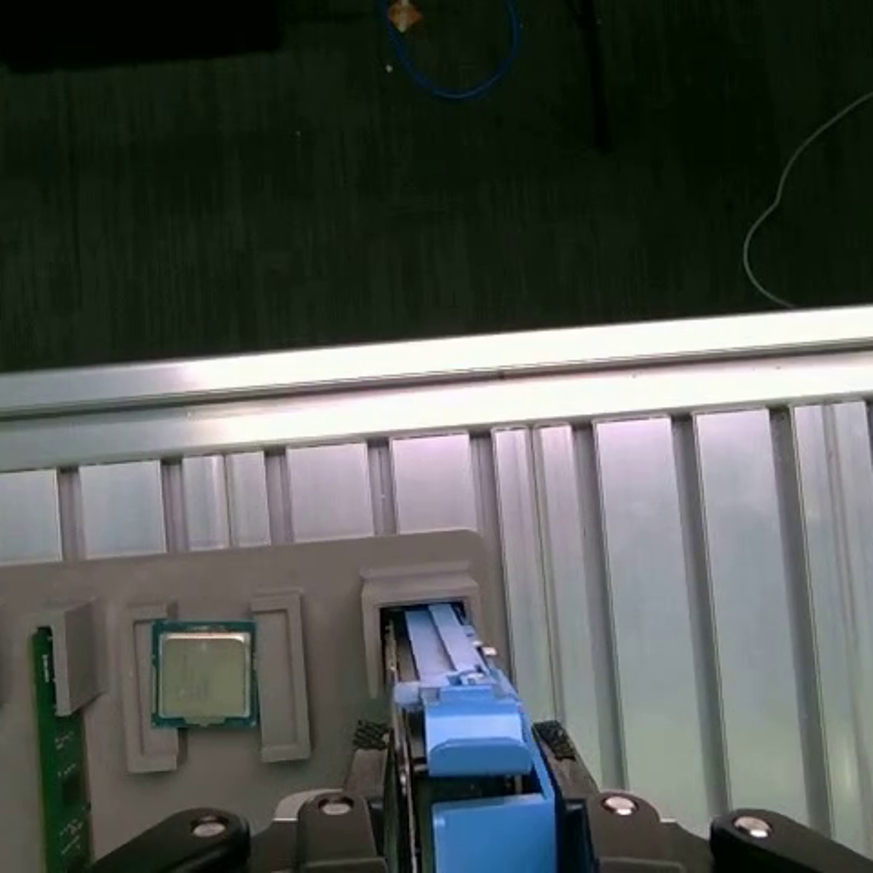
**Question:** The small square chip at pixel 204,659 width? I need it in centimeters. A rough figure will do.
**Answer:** 4 cm

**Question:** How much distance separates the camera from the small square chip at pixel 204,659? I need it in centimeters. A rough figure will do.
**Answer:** 25 cm

